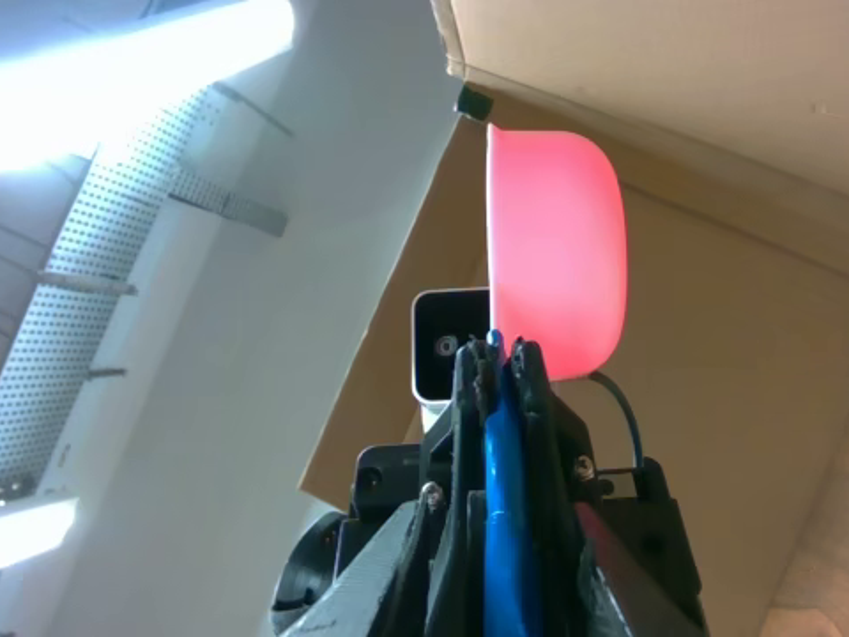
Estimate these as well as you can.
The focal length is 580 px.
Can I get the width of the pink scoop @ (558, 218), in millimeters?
About 33 mm, judging by the image.
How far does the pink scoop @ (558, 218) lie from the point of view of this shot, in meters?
Roughly 0.134 m from the viewpoint.
